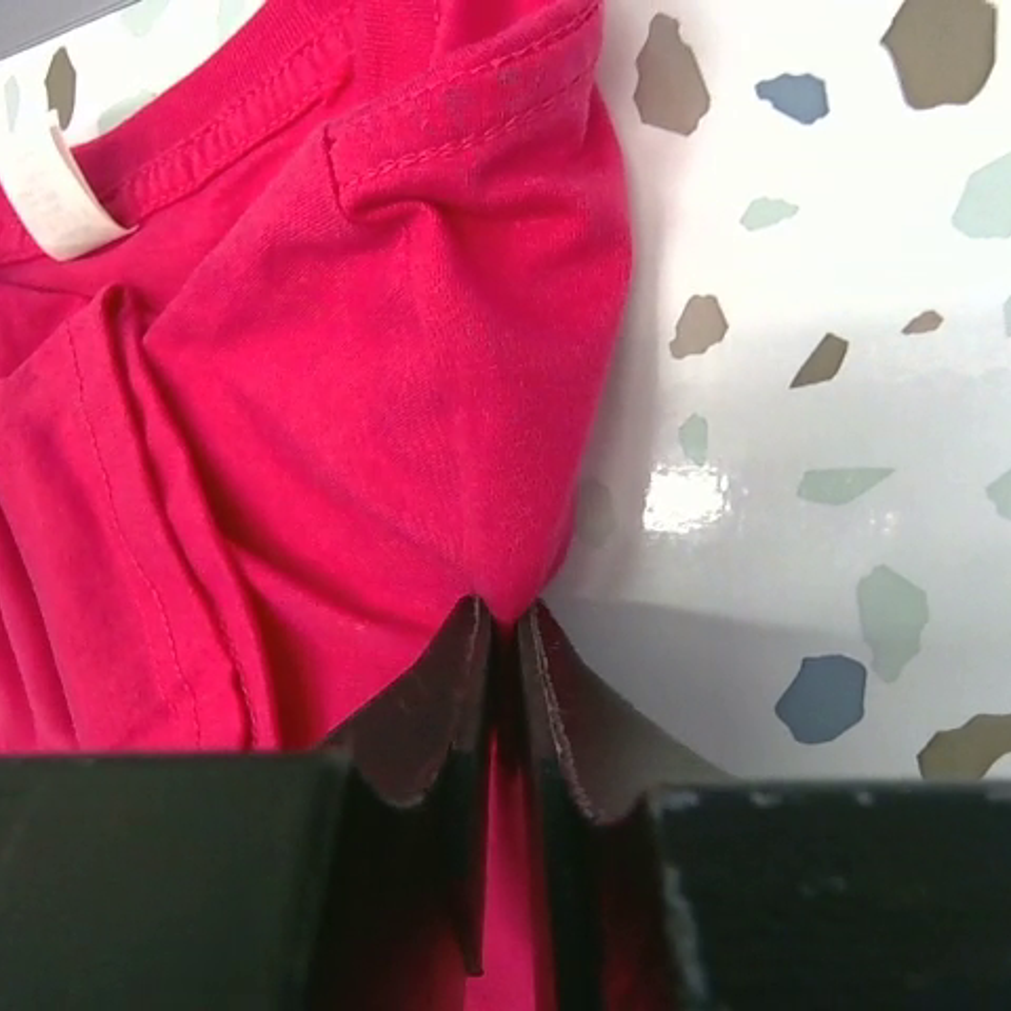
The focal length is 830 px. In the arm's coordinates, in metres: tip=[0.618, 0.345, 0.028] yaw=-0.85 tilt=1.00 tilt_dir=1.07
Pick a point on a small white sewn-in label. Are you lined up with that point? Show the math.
Small white sewn-in label: pixel (49, 194)
Spot straight below the gripper: (506, 618)
Error right in the picture ≈ -0.108 m
Error up in the picture ≈ 0.092 m
Picture right, in the arm's axes = (cos(yaw), sin(yaw)) = (cos(-0.85), sin(-0.85)) = (0.660, -0.751)
Picture up, in the arm's axes = (-sin(yaw), cos(yaw)) = (0.751, 0.660)
Move = error right * picture right + error up * picture up = -0.108 * (0.660, -0.751) + 0.092 * (0.751, 0.660) = (-0.002, 0.142) m
Target = tip + move = (0.618, 0.345) + (-0.002, 0.142) = (0.616, 0.487) m
Distance to move = sqrt((-0.002)^2 + 0.142^2) = 0.142 m
Lined up (within 0.02 m)? 0.142 >= 0.02, so no
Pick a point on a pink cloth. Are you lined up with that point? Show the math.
Pink cloth: pixel (194, 468)
Spot straight below the gripper: (506, 618)
Error right in the picture ≈ -0.073 m
Error up in the picture ≈ 0.029 m
Picture right, in the arm's axes = (cos(yaw), sin(yaw)) = (cos(-0.85), sin(-0.85)) = (0.660, -0.751)
Picture up, in the arm's axes = (-sin(yaw), cos(yaw)) = (0.751, 0.660)
Move = error right * picture right + error up * picture up = -0.073 * (0.660, -0.751) + 0.029 * (0.751, 0.660) = (-0.026, 0.074) m
Target = tip + move = (0.618, 0.345) + (-0.026, 0.074) = (0.592, 0.419) m
Distance to move = sqrt((-0.026)^2 + 0.074^2) = 0.078 m
Lined up (within 0.02 m)? 0.078 >= 0.02, so no
